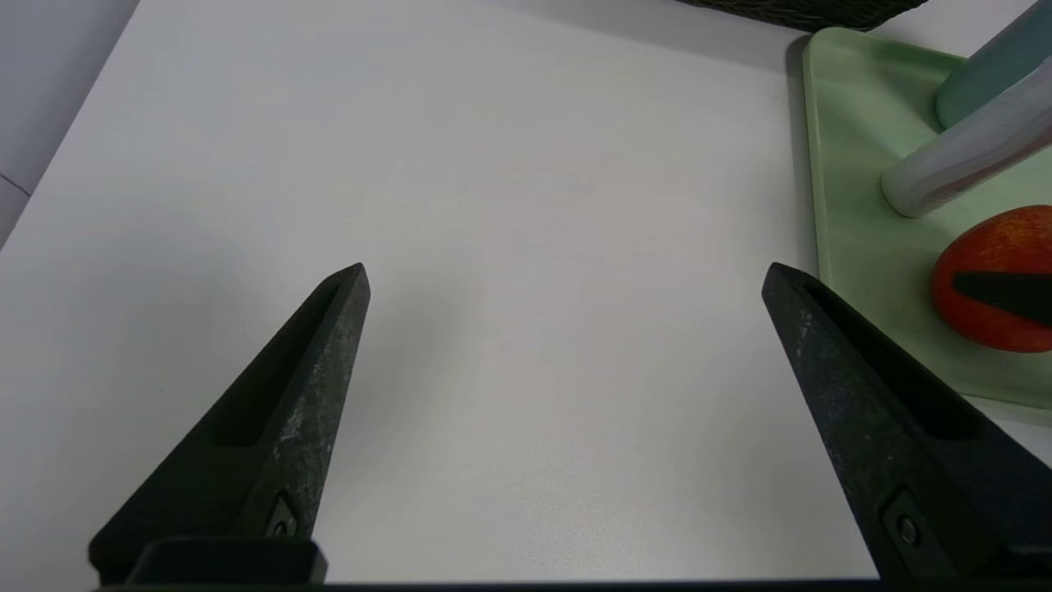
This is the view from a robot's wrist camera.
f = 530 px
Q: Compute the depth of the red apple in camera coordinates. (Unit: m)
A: 0.274 metres
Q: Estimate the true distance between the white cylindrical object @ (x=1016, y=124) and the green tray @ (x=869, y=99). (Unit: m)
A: 0.122 metres
